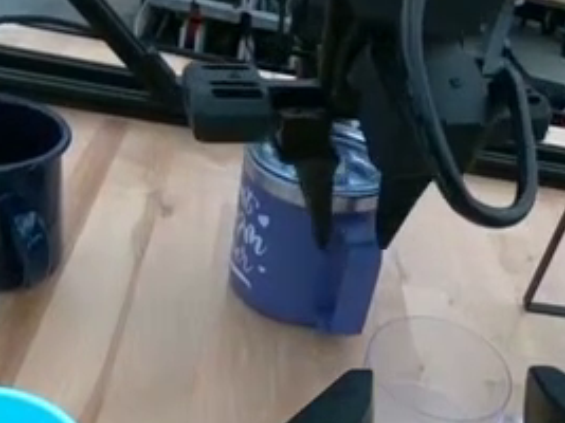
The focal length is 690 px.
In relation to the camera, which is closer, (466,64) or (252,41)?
(466,64)

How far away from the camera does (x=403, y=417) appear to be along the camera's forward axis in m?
0.295

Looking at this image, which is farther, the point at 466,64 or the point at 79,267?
the point at 79,267

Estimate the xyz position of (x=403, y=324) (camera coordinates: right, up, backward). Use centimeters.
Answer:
(6.1, -5.7, -33.7)

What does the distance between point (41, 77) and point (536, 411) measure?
2.138ft

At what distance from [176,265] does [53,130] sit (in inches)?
4.58

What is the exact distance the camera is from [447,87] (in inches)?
10.39

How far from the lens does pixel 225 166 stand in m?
0.626

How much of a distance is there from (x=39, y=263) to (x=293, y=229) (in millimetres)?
153

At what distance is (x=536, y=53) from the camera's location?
385.7 centimetres

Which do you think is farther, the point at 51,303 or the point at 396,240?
the point at 396,240

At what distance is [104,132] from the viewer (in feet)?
2.106

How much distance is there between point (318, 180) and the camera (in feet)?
1.129

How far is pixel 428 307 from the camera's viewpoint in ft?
1.606

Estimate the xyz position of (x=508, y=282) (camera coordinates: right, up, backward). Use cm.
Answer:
(18.5, -5.7, -53.6)

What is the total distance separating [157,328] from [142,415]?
0.071 m

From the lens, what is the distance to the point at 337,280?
16.67 inches

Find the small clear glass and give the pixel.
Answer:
(430, 413)
